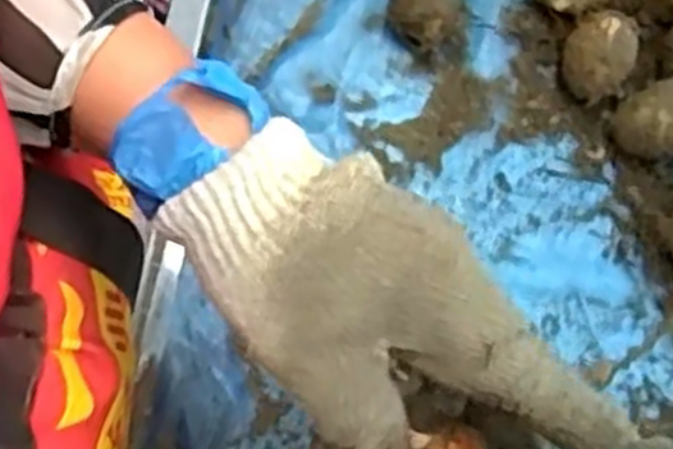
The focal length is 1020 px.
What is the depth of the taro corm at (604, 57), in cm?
51.7
